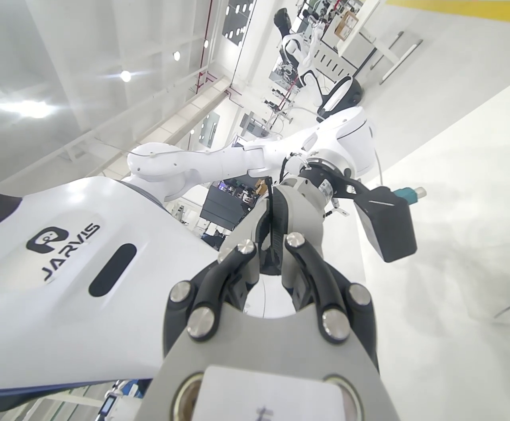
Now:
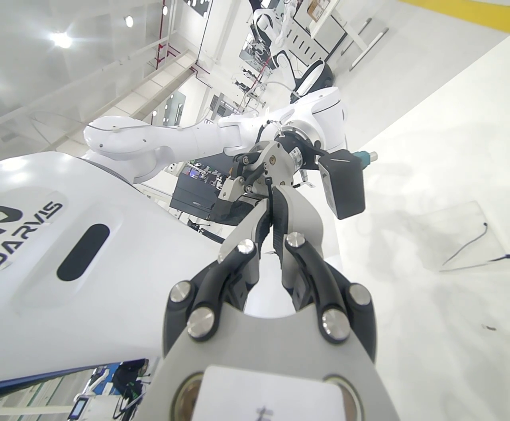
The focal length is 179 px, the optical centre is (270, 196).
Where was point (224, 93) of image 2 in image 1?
[254, 111]
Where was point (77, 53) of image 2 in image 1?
[135, 84]
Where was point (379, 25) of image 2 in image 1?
[412, 38]
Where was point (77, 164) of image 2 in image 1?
[117, 188]
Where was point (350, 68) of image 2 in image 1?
[381, 82]
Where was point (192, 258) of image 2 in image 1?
hidden
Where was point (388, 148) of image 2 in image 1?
[424, 168]
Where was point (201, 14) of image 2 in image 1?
[236, 44]
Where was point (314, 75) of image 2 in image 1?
[341, 91]
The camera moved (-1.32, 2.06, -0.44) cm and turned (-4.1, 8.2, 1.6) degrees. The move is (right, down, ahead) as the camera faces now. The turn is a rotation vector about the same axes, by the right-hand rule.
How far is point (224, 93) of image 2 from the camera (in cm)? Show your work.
In image 1: (254, 111)
Lens distortion: small
With the camera's turn undone = (254, 111) rotated by (4.1, -8.2, -1.6) degrees = (224, 93)
Parallax in x = 224 - 224 = 0 px, too small to triangulate
Depth: about 607.2 cm
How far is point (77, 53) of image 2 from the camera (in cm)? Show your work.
In image 1: (135, 84)
Lens distortion: small
With the camera's turn undone = (135, 84) rotated by (4.1, -8.2, -1.6) degrees = (76, 53)
Parallax in x = 76 - 77 = -1 px, too small to triangulate
Depth: about 337.0 cm
